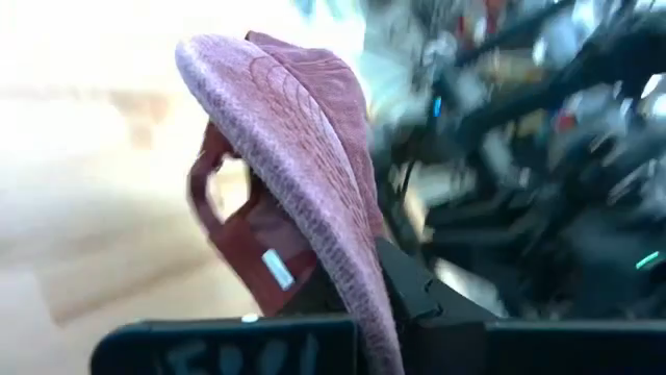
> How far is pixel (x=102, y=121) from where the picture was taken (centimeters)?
31.1
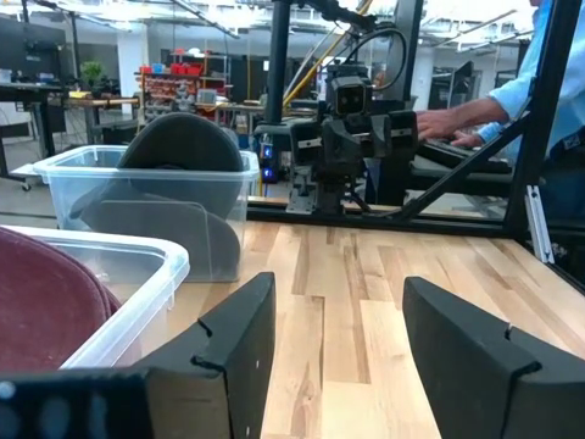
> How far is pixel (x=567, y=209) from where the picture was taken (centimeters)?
80.9
